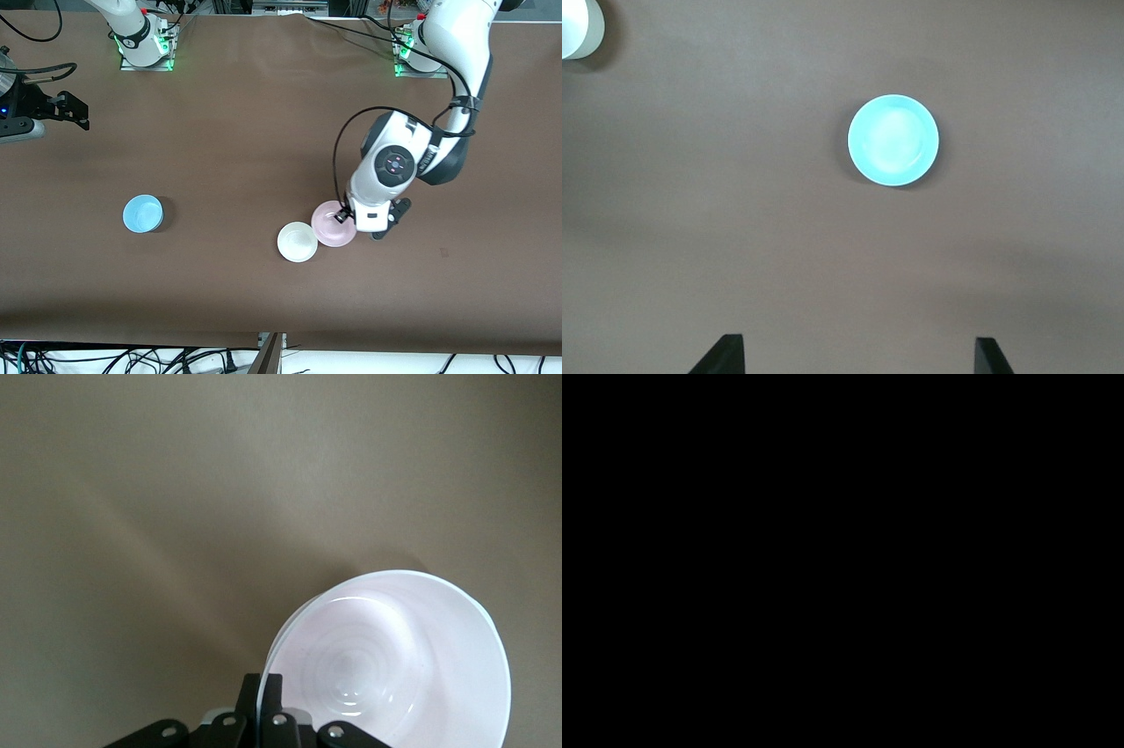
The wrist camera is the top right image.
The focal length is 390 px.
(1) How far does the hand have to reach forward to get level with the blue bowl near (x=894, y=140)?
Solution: Around 40.9cm
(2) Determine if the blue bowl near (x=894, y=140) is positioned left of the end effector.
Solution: No
